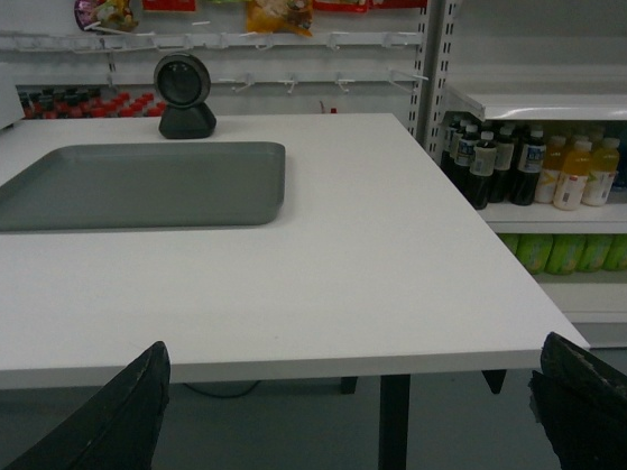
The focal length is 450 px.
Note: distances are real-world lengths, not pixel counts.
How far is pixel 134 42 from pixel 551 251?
1383 millimetres

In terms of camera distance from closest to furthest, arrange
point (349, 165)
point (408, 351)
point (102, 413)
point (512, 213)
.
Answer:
point (102, 413) → point (408, 351) → point (349, 165) → point (512, 213)

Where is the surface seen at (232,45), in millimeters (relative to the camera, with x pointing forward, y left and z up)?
(1281, 228, 534)

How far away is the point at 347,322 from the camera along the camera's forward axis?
0.347m

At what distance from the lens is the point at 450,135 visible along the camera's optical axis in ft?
4.520

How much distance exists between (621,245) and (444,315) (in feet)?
4.446

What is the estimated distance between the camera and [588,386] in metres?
0.082

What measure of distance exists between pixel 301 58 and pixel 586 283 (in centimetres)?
110.8

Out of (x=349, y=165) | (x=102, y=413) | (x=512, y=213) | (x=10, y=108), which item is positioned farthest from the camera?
(x=512, y=213)

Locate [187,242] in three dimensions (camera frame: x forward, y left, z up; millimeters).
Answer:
(462, 130, -8)

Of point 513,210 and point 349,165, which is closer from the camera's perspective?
point 349,165

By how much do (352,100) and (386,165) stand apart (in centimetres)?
76.8

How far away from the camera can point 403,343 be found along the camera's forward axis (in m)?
0.324

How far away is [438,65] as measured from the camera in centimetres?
134.6

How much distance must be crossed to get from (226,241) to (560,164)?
1.106 metres

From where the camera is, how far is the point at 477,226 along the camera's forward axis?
1.641 ft

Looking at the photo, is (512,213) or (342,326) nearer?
(342,326)

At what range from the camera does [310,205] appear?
21.44 inches

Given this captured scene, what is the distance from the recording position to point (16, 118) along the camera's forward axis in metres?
0.861

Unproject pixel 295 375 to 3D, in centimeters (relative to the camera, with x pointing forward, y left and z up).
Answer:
(31.6, 1.3, -10.0)

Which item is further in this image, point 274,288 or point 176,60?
point 176,60

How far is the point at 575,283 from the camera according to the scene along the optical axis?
1.397 m

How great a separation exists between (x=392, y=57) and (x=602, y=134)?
64.2 cm
